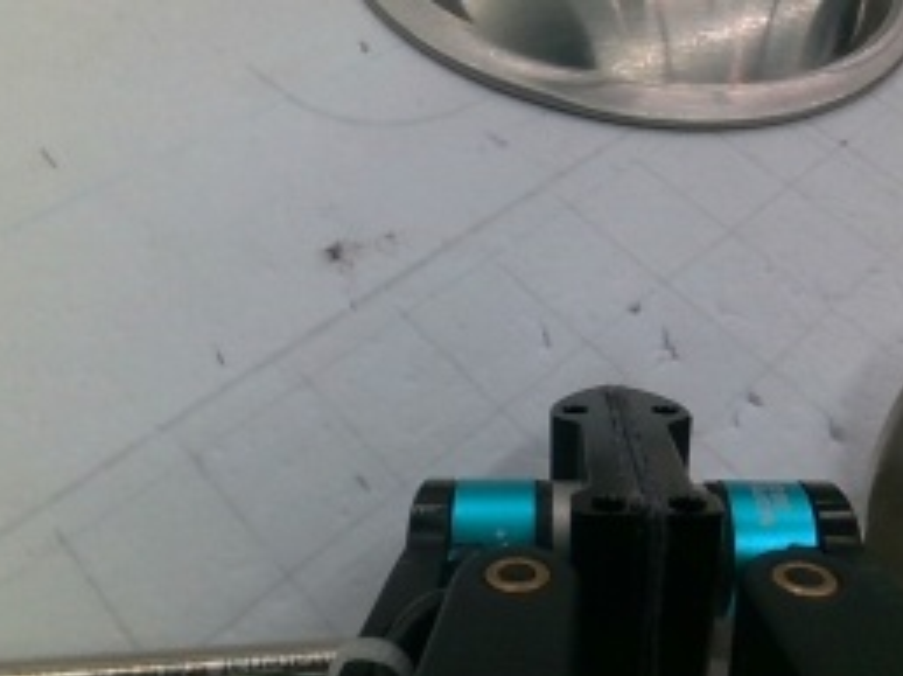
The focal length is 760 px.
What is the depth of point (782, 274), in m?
0.139
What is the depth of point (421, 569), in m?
0.077
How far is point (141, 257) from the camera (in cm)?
12.7
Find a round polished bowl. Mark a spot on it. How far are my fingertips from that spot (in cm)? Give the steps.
Where the fingertips would meet: at (604, 470), depth ≈ 11.4 cm
Round polished bowl: at (649, 61), depth ≈ 16.0 cm
Forward = object depth - fingertip depth = 16.0 - 11.4 = 4.6 cm
Right of the fingertips ≈ 1.4 cm
Down from the fingertips ≈ -8.3 cm
Distance = sqrt(forward^2 + right^2 + down^2) = sqrt(4.6^2 + 1.4^2 + (-8.3)^2) = 9.6 cm
